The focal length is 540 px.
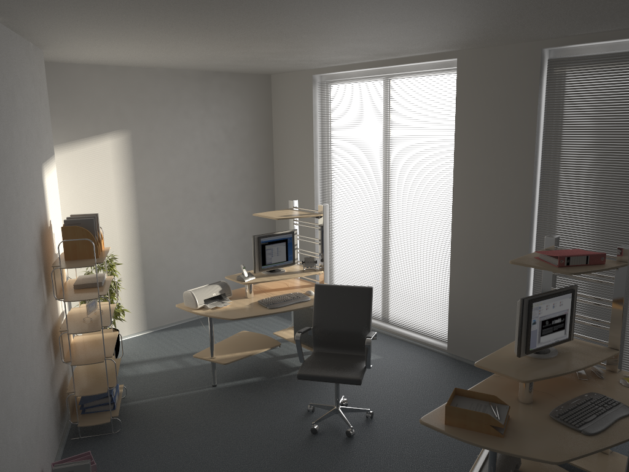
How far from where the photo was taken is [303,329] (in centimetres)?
429

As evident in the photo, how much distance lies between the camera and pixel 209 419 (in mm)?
4464

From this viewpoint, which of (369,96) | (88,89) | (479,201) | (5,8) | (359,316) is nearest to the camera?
(5,8)

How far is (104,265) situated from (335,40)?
350 cm

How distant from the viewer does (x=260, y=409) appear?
461cm

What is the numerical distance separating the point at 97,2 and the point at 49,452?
296 centimetres

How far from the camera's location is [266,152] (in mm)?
7181

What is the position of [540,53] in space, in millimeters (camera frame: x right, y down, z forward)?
(1853, -1496, 4459)

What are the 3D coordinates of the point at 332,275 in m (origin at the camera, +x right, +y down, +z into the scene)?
(0.23, 0.49, 6.87)

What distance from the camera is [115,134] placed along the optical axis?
5810mm

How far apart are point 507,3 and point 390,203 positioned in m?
3.25

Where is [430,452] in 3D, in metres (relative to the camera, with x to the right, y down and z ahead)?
(0.85, 1.57, 3.97)

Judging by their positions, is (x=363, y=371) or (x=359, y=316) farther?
(x=359, y=316)

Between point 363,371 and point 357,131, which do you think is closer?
point 363,371

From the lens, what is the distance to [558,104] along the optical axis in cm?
448

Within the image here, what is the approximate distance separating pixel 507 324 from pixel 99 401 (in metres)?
3.61

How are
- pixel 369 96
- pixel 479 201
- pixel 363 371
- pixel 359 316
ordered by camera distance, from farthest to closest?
pixel 369 96 > pixel 479 201 > pixel 359 316 > pixel 363 371

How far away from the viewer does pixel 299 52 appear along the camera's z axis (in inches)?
194

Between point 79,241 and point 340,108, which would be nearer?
point 79,241

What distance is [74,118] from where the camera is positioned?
551cm

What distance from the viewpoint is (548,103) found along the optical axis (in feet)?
14.9

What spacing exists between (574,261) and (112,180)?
4595mm

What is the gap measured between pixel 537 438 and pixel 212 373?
300 cm
